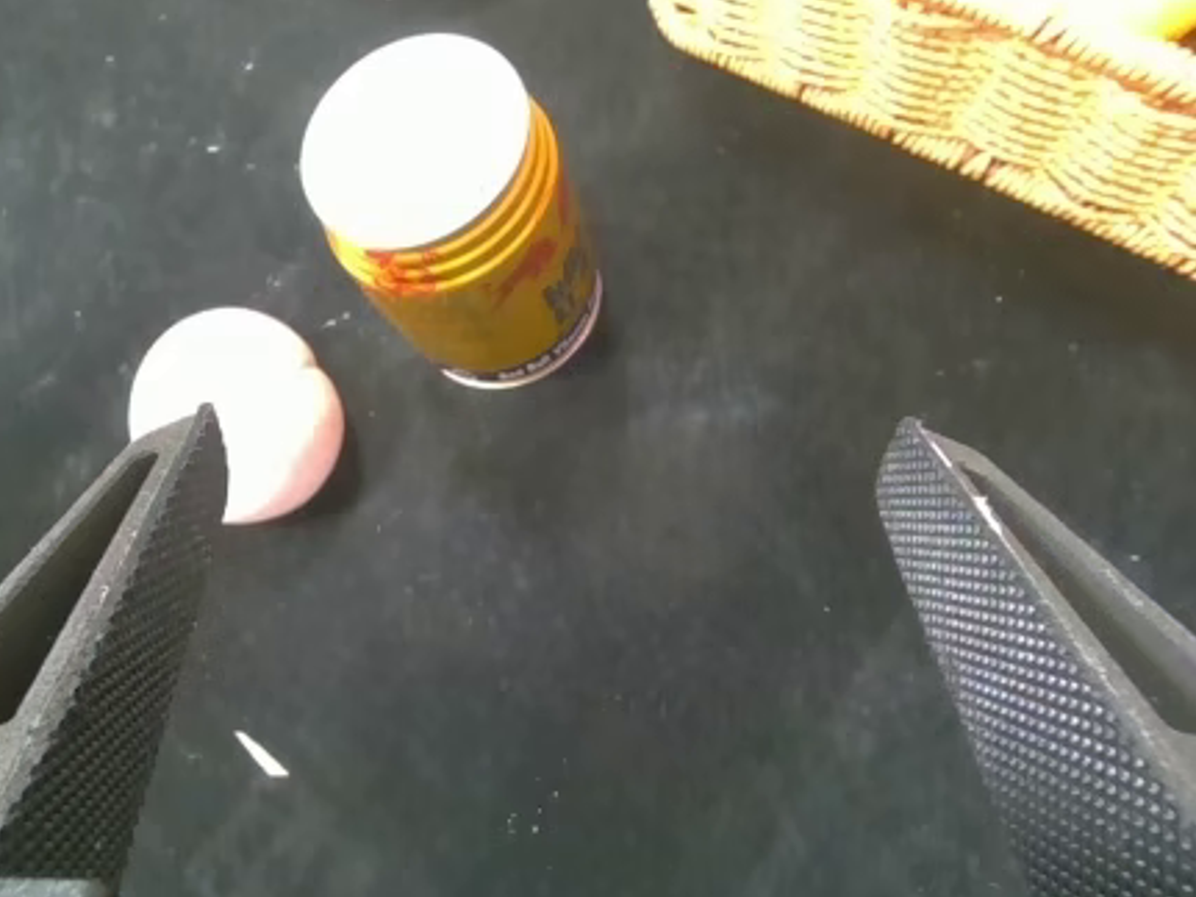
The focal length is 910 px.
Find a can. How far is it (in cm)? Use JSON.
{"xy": [431, 165], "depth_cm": 21.7}
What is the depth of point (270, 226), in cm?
34.0
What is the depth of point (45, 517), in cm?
33.7
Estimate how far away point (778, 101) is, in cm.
29.3
